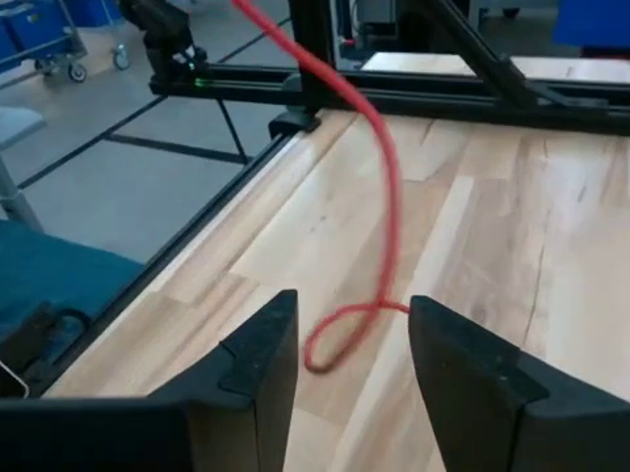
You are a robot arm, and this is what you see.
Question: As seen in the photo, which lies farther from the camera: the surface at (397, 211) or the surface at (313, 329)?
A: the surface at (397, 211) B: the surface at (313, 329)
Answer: A

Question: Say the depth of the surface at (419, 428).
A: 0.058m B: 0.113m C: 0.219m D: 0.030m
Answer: C

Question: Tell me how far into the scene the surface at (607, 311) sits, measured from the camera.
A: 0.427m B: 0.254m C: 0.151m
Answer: B

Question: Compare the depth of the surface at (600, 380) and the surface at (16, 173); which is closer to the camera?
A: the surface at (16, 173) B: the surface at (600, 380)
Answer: B

